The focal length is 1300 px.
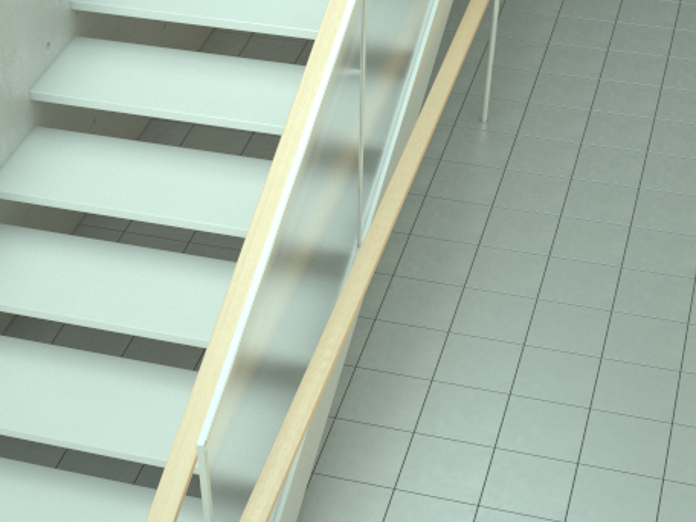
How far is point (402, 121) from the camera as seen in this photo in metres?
5.33

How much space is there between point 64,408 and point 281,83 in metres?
1.72

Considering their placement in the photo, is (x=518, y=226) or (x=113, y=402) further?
(x=518, y=226)

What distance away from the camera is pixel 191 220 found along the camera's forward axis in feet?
16.9

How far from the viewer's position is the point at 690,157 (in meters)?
6.72

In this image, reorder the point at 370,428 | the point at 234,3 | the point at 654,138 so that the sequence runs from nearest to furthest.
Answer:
the point at 370,428 < the point at 234,3 < the point at 654,138

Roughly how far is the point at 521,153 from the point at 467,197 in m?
0.48

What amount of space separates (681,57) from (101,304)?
3924 mm

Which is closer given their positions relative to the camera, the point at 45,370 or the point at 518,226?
the point at 45,370

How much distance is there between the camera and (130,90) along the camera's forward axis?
18.4ft

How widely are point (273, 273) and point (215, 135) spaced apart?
3136 mm

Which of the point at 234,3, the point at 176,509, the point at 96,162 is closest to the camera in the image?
the point at 176,509

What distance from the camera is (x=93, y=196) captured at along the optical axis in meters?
5.28

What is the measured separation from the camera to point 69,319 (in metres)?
4.93

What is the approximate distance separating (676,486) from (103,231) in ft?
9.52

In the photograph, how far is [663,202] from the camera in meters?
6.42

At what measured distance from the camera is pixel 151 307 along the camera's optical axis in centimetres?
496

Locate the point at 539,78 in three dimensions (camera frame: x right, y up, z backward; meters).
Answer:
(1.01, 0.92, -7.35)

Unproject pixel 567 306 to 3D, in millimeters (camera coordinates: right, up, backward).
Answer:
(948, -206, -5778)

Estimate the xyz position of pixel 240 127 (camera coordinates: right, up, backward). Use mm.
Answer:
(-435, 513, -5439)

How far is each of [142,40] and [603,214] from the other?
95.0 inches

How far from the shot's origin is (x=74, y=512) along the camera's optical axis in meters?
4.52

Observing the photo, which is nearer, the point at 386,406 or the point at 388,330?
the point at 386,406
